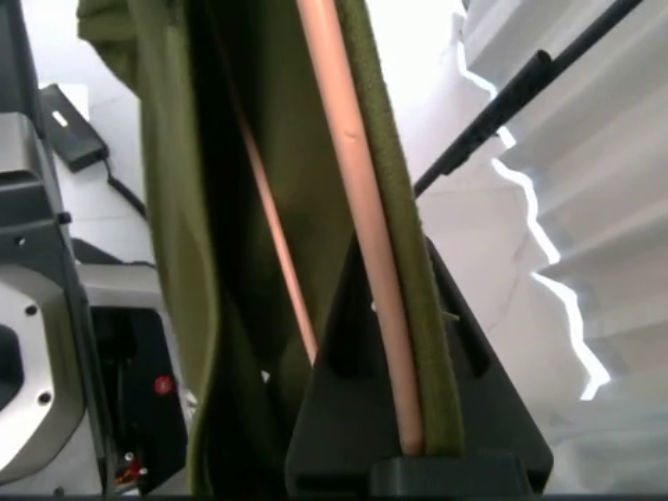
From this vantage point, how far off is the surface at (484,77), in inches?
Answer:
63.6 in
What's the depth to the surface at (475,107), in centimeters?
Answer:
158.9 cm
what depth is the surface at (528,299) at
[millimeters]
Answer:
1368 mm
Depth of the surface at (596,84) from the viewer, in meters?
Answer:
1.211 m
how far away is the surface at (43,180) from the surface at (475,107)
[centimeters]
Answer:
150.8 cm
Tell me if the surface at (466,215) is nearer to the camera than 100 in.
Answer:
yes
